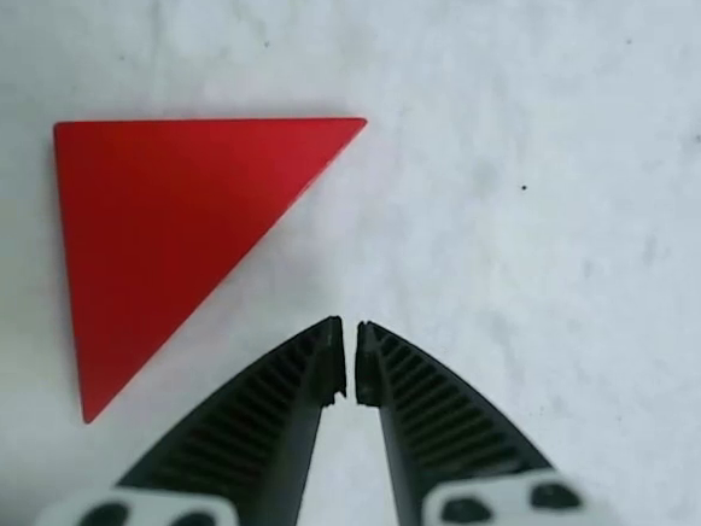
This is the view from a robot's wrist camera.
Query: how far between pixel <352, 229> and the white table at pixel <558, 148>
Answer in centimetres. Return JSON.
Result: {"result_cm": 5.9}
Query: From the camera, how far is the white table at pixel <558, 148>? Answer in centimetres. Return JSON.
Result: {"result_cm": 14.2}
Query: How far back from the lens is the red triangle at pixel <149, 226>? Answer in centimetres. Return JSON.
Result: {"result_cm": 12.8}
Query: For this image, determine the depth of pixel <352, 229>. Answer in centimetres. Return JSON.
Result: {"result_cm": 14.0}
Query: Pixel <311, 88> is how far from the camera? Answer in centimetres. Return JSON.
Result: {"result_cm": 13.4}
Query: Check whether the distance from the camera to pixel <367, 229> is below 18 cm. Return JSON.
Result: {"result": true}
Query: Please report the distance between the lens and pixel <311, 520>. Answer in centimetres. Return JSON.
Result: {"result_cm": 14.9}
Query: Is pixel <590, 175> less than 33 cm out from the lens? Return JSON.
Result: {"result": true}
